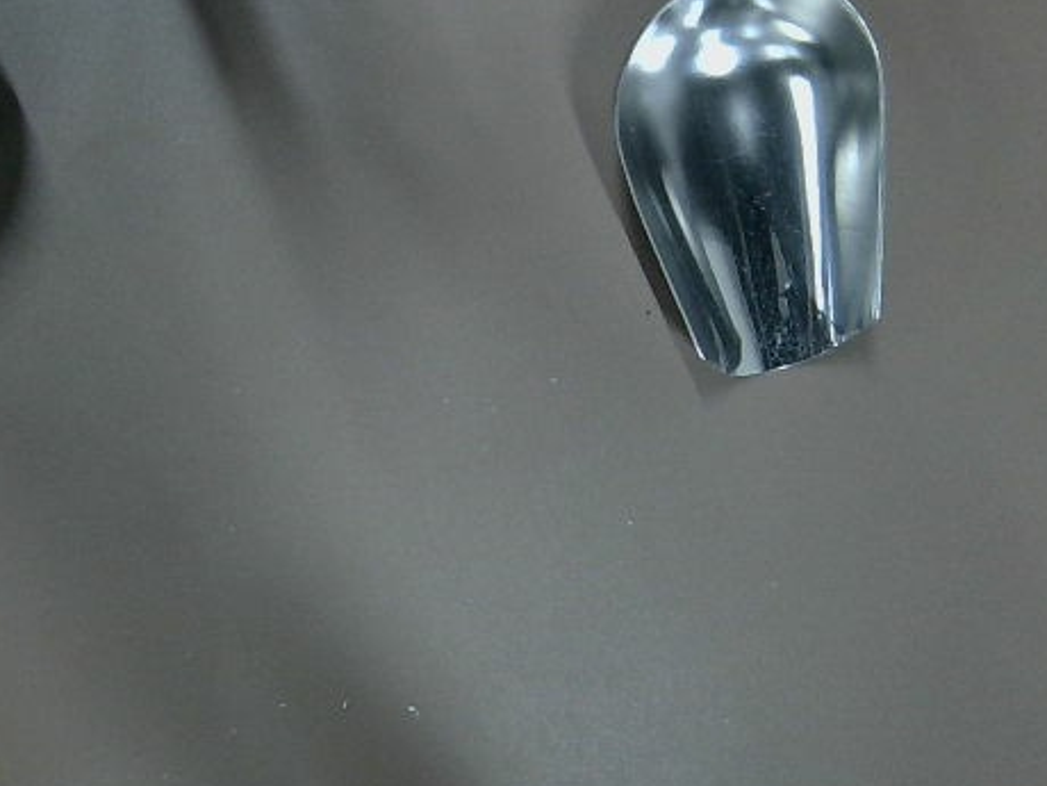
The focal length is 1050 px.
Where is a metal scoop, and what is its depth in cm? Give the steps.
Position in the image: (749, 103)
Edge pixels: (617, 103), (884, 103)
Size in the image = 884 - 617 = 267 px
True size ~ 9.5 cm
Depth = focal length * true size / size in the image = 1050 * 9.5 / 267 = 37.4 cm
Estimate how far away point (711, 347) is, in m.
0.399
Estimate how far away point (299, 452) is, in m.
0.415
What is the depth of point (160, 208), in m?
0.415
